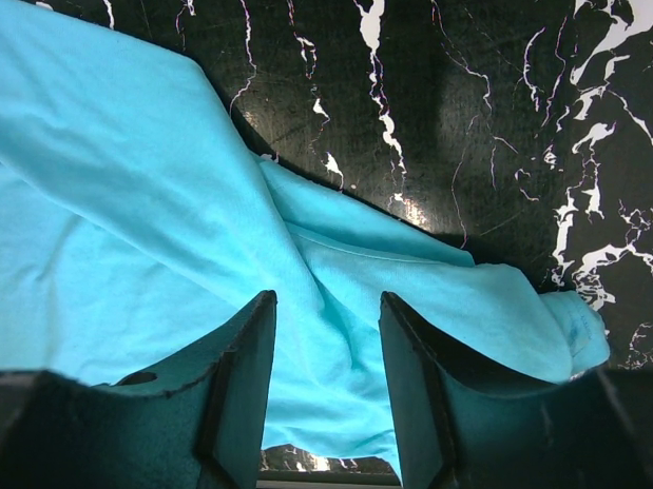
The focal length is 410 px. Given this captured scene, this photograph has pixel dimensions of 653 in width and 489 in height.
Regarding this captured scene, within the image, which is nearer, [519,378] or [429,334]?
[519,378]

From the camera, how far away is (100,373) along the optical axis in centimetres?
35.9

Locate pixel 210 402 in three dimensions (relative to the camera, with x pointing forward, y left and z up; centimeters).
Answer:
(6.8, 1.9, -2.6)

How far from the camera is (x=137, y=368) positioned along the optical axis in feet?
1.15

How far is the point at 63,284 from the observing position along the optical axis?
32.2cm

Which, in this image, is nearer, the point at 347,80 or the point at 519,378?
the point at 519,378

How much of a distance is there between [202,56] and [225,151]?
0.06 metres

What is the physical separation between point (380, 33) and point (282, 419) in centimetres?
29.7

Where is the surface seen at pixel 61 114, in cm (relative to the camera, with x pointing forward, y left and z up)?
(26.0, 16.7, 8.2)

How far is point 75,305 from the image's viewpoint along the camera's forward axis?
33.0cm

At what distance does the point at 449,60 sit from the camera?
0.22 m

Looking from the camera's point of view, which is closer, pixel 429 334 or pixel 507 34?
pixel 429 334

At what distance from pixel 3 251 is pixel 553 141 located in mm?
392

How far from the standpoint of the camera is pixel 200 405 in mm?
63

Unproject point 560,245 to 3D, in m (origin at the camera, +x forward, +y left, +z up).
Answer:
(0.253, -0.146, 0.000)

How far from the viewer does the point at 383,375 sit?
0.28 metres

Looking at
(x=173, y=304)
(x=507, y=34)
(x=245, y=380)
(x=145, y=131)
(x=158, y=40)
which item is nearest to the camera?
(x=245, y=380)

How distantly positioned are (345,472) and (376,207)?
0.26 m

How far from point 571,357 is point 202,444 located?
0.787ft

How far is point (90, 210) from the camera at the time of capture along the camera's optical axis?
10.48 inches

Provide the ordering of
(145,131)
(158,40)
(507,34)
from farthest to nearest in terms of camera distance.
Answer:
1. (145,131)
2. (158,40)
3. (507,34)

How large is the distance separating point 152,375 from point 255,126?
0.655ft

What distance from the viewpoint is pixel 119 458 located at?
0.05 m
